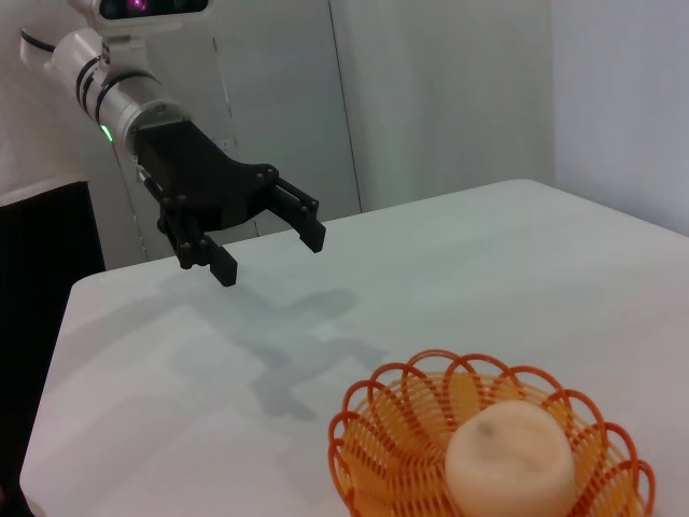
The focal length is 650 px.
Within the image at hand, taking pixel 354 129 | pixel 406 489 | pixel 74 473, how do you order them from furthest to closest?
pixel 354 129
pixel 74 473
pixel 406 489

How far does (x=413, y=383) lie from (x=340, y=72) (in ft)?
7.03

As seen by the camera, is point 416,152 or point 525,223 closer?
point 525,223

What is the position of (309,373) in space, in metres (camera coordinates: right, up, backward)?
(-0.032, -0.087, -0.499)

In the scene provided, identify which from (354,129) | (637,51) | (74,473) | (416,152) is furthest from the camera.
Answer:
(354,129)

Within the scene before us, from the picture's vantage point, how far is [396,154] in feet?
6.47

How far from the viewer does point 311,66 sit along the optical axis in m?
2.38

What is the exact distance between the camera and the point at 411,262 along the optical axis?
681mm

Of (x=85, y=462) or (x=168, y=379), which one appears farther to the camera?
(x=168, y=379)

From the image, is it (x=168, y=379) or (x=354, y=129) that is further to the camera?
(x=354, y=129)

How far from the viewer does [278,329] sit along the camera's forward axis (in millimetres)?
574

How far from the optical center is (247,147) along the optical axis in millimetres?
2432

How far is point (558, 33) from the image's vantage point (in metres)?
0.84

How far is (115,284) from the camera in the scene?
719 mm

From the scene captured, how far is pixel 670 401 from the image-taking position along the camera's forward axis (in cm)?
42.1

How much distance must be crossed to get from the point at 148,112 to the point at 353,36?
1841 mm

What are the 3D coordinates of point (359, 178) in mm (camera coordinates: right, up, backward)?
(27, 311, -2469)

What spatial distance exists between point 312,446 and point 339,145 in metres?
2.15

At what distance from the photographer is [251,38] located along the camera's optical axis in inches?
90.67

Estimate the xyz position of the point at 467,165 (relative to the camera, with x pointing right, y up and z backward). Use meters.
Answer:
(0.265, 0.217, -1.494)

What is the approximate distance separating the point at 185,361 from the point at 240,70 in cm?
196.0

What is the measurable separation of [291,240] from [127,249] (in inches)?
65.50

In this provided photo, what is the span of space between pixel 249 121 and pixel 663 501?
221.5 centimetres
